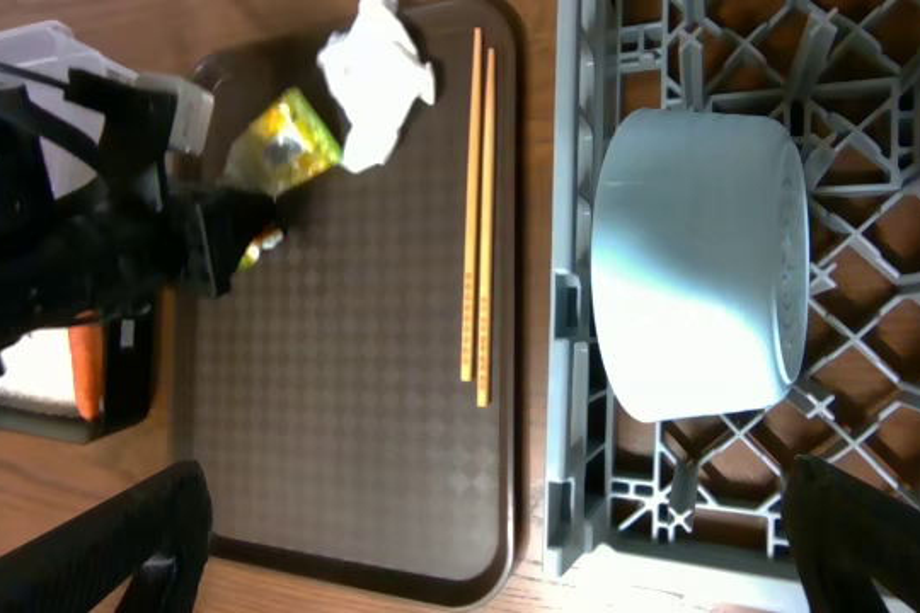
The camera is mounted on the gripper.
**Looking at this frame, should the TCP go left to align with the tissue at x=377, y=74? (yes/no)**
yes

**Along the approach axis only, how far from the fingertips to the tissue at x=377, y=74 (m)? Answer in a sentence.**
Along where the gripper points, the separation between its tips and the tissue at x=377, y=74 is 0.345 m.

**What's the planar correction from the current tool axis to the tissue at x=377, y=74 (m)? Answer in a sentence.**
The sideways and vertical offset from the gripper's axis to the tissue at x=377, y=74 is 0.090 m to the left and 0.057 m up.

